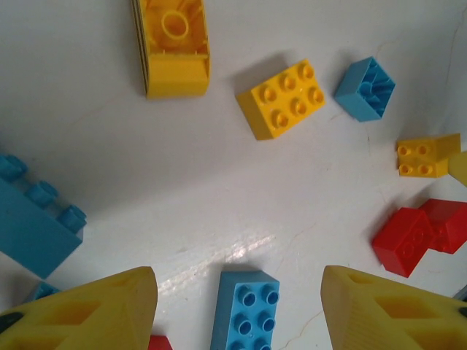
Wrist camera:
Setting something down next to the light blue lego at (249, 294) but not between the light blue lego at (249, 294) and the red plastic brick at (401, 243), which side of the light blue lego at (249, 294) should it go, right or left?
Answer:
left
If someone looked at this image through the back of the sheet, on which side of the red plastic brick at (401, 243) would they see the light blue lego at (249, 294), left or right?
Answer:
right
